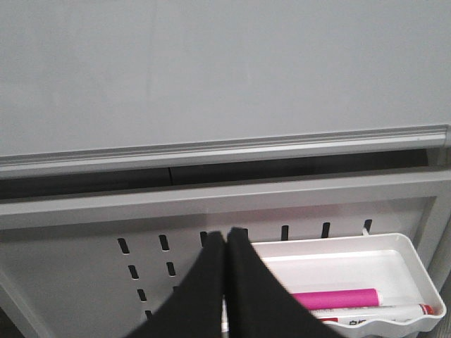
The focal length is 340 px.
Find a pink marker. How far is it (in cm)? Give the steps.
Position in the image: (337, 297)
Edges: (335, 291), (336, 307)
Size in the image = sqrt((336 - 335)**2 + (307 - 291)**2) = 16 px
True size ~ 1.4 cm
Distance from the camera = focal length * true size / size in the image = 340 * 1.4 / 16 = 29.7 cm
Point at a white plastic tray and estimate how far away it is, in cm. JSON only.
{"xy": [415, 264], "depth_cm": 32.4}
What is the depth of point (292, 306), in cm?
7.1
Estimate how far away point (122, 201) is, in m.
0.297
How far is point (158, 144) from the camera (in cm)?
26.8
